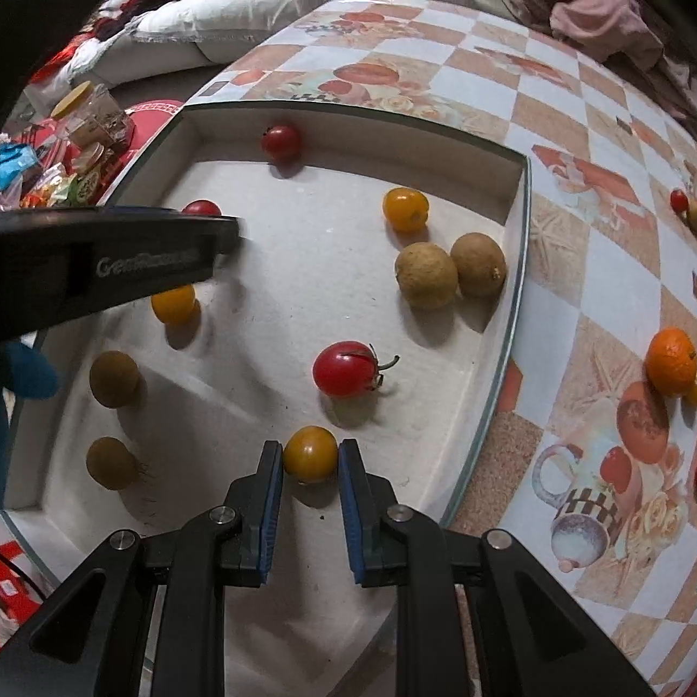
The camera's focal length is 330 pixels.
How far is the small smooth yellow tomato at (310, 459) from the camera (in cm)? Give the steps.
Real span ≈ 2.1 cm
Opposite edges: (310, 425), (310, 483)
Apparent span = 483 - 425 = 58 px
Depth = focal length * real span / apparent span = 330 * 2.1 / 58 = 11.9 cm
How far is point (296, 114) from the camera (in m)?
0.145
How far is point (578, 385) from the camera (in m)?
0.117
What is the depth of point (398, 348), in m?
0.134
